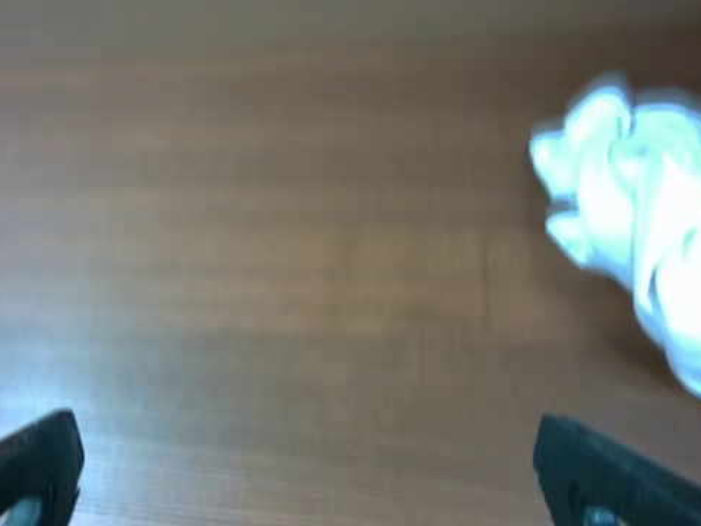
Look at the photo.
Query: I'd like the distance from the camera to pixel (227, 268). (in centimeters) Number only.
Result: 37.2
Query: Please compare pixel (48, 65) and pixel (62, 138) and say which is nearer to the camera.
Result: pixel (62, 138)
Query: In terms of distance to the camera, which is greater: pixel (564, 389) or pixel (492, 104)?
Result: pixel (492, 104)
Query: please estimate depth for pixel (342, 371)
(in centimeters) Number only.
Result: 31.6
Query: Pixel (13, 329) — depth (centimeters)? Number only.
Result: 34.7
